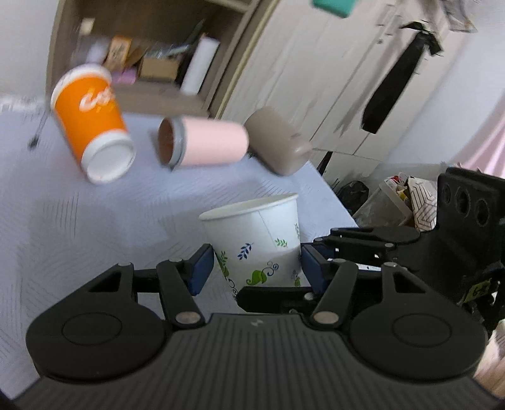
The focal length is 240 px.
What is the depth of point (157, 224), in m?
0.219
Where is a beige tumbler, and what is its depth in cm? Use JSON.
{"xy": [279, 141], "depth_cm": 35.2}
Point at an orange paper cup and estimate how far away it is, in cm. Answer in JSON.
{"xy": [91, 123], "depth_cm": 18.3}
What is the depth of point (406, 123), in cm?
113.7
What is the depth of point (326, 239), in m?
0.200
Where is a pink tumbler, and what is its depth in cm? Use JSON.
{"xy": [204, 143], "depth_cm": 27.2}
